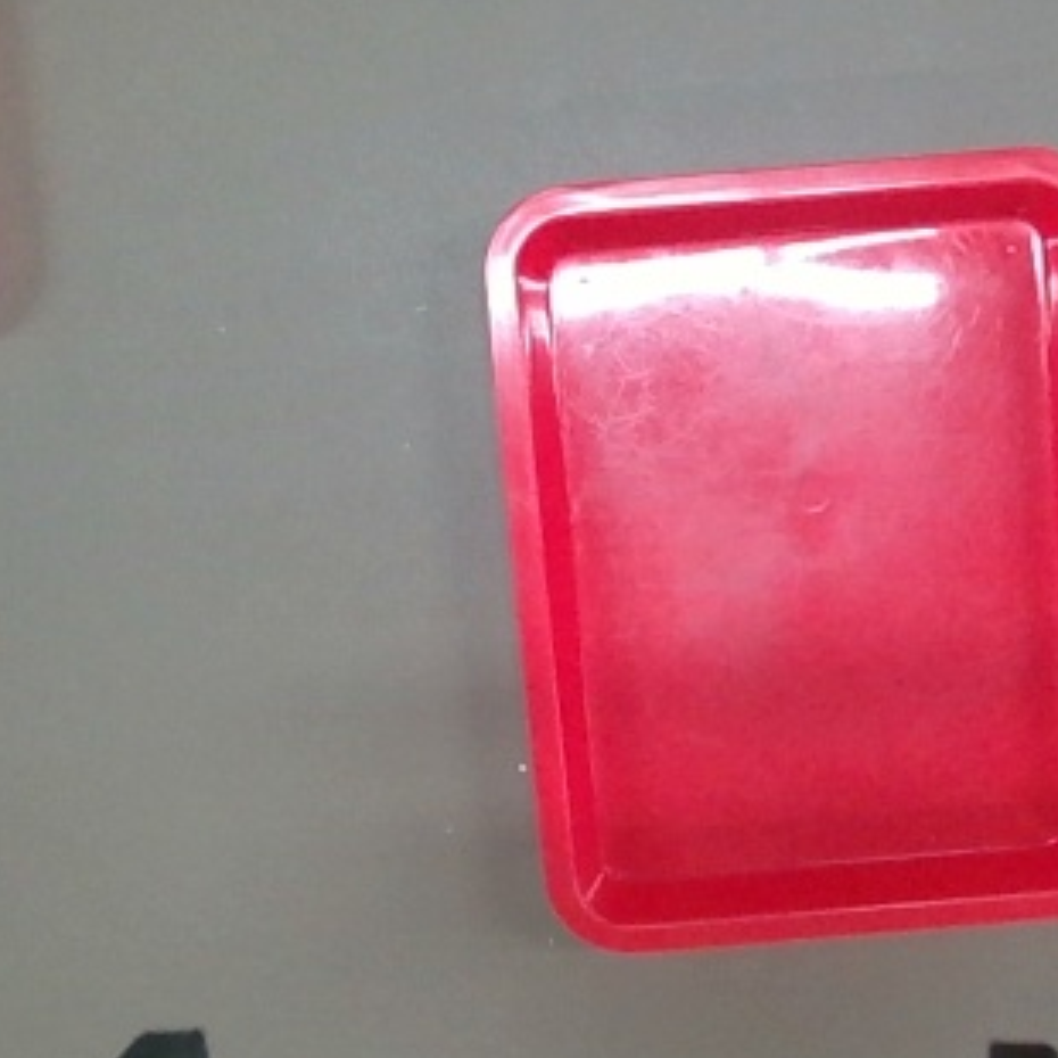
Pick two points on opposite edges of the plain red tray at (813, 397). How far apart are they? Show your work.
Physical size ≈ 32.7 cm
Edges: (794, 171), (857, 930)
Apparent size = √((857 - 794)² + (930 - 171)²) = 762 px
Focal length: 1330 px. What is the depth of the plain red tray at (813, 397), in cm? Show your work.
Depth = focal length · physical size / apparent size = 1330 · 32.7 / 762 = 57.1 cm
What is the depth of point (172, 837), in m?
0.609
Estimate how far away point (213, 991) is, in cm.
62.0
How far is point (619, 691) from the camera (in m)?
0.598
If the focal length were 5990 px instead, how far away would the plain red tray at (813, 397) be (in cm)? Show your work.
Depth = focal length · physical size / apparent size = 5990 · 32.7 / 762 = 257.1 cm
